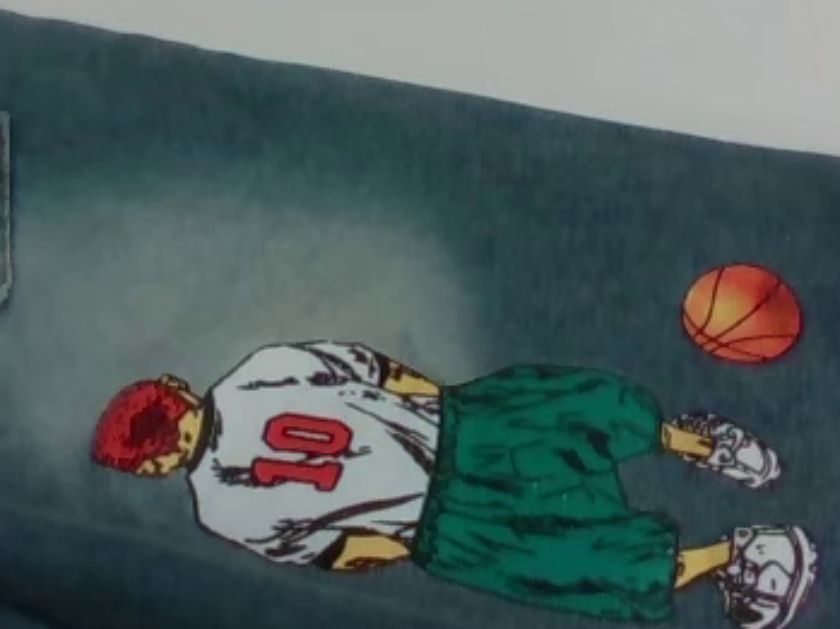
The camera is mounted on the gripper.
Ignore everything else; how wide is the orange ball, in millimetres? Answer: approx. 27 millimetres
Distance of the cartoon basketball player from the lens, in millimetres? Answer: approx. 334 millimetres
